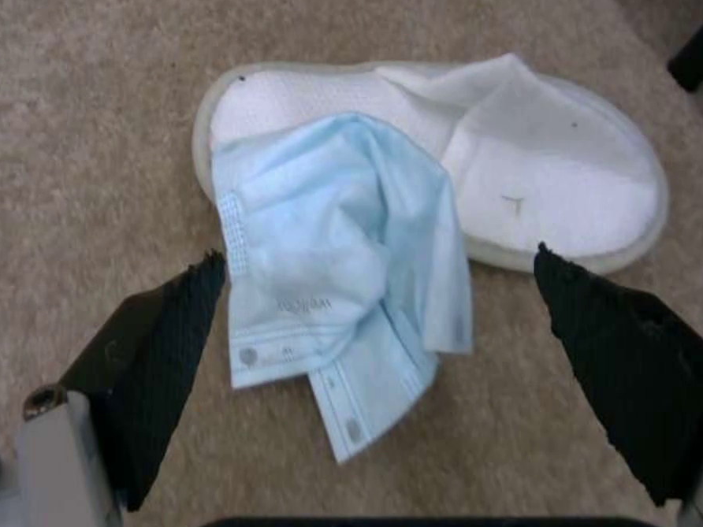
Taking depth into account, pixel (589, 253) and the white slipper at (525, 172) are 4.9 centimetres apart.
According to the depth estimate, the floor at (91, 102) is 20.6 centimetres from the camera.
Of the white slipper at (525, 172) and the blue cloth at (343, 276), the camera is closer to the blue cloth.
